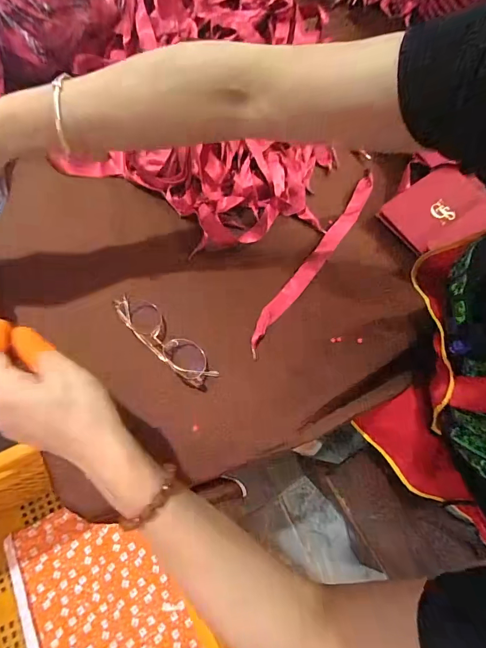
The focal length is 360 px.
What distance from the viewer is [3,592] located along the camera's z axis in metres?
0.74

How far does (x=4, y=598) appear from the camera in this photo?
28.91 inches

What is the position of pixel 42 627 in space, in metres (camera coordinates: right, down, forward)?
(-0.408, 0.617, 0.719)

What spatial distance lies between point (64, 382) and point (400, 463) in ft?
1.50

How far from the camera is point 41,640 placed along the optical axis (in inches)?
28.18

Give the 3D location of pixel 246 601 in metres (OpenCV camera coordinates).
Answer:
(0.002, 0.184, 0.237)

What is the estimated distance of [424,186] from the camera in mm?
471

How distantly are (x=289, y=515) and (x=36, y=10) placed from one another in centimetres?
97.0

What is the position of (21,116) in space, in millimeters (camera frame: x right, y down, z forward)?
(-160, -150, 256)

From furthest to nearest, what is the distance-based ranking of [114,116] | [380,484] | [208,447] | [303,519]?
[303,519] > [380,484] > [208,447] > [114,116]

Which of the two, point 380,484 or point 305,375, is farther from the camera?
point 380,484

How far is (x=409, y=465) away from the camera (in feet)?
1.62

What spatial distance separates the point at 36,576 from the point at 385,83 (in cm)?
99.4

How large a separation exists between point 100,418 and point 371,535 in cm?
53.0

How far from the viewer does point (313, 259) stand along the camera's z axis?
1.453 feet

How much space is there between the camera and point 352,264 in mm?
452

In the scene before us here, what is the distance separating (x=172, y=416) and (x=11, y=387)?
0.567 ft

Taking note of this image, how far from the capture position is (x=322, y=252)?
450 mm

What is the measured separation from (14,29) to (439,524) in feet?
2.98

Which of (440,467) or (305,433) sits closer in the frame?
(305,433)

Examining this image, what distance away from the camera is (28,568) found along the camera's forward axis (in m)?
0.74

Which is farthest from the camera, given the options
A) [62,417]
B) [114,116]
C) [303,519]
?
[303,519]

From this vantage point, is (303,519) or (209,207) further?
(303,519)
